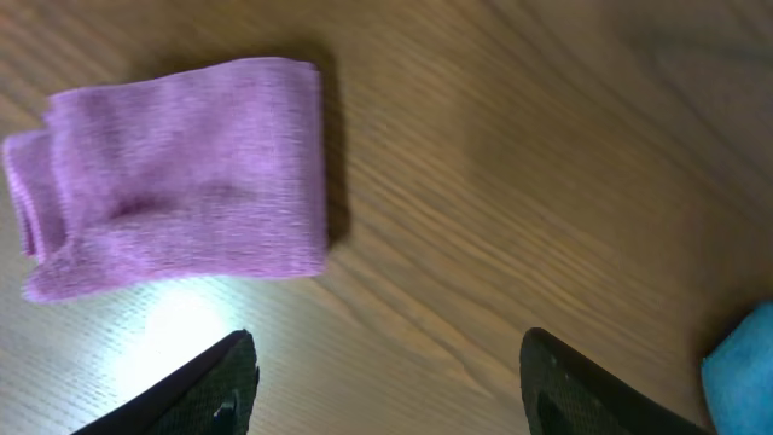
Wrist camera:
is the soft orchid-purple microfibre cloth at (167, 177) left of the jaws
yes
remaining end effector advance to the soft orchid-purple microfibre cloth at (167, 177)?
0.120 m
